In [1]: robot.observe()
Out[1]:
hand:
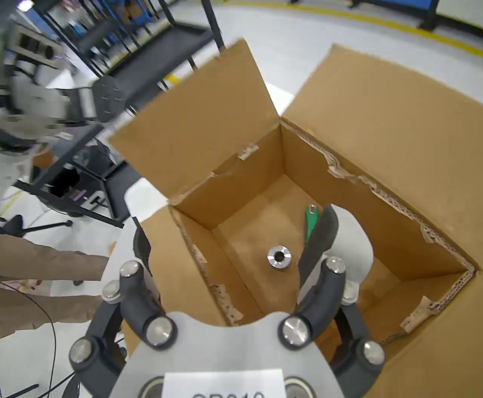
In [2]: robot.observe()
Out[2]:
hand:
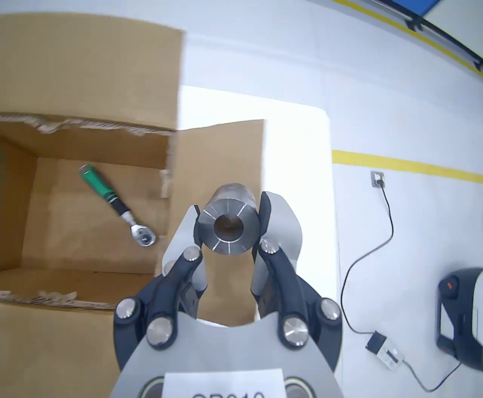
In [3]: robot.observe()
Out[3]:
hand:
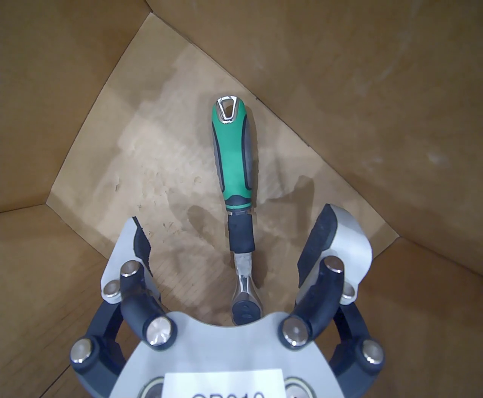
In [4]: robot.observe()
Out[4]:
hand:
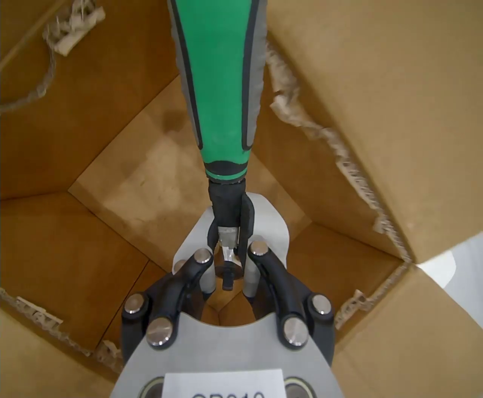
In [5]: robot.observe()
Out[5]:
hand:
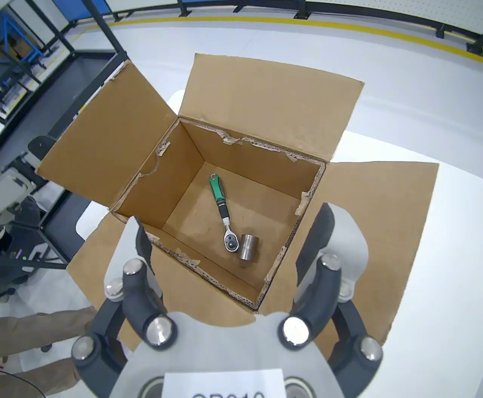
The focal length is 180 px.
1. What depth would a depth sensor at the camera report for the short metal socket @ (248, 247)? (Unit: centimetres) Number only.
37.0
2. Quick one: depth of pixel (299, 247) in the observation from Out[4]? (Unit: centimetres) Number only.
27.7
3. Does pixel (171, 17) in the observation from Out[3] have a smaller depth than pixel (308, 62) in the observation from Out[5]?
Yes.
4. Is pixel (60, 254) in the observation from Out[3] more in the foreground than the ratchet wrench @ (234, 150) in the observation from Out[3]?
No.
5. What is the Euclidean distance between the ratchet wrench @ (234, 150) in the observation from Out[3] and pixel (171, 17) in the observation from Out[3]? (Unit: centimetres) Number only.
10.9
